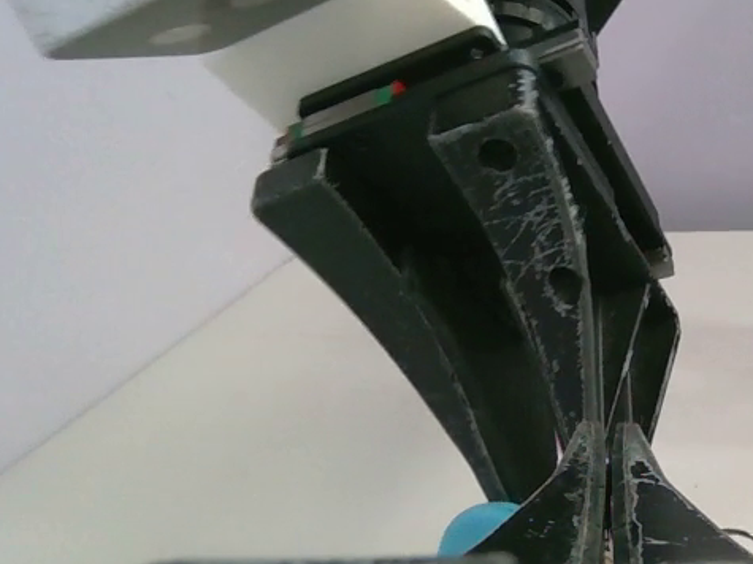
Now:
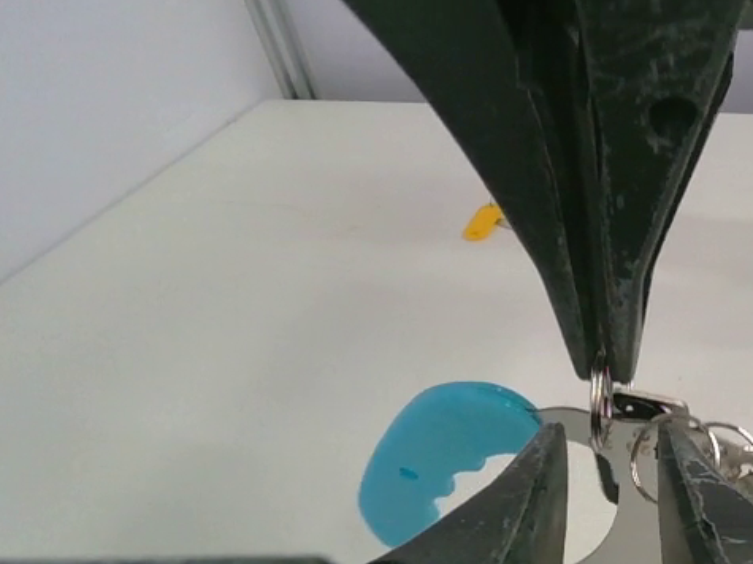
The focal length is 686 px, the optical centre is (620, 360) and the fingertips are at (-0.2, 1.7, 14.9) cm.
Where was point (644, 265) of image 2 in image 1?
[596, 420]
